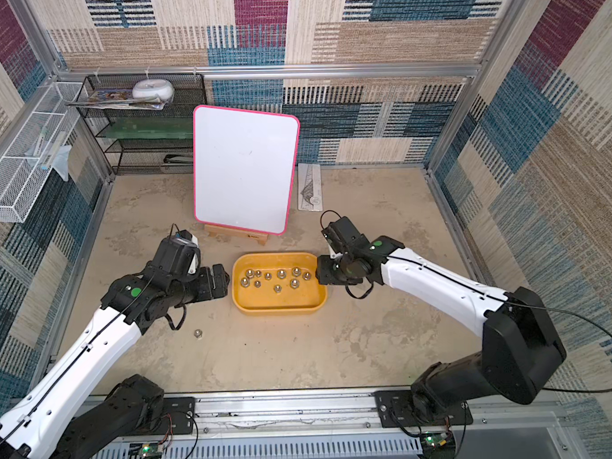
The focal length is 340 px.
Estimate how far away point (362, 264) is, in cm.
61.5
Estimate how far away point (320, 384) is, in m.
0.792
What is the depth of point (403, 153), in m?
1.235
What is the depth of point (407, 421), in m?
0.733
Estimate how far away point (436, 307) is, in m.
0.528
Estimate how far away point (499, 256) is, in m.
0.939
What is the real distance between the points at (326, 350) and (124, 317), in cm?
54.9
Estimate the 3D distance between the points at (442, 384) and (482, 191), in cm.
62.8
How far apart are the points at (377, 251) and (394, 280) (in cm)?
5.8
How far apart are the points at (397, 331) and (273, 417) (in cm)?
37.2
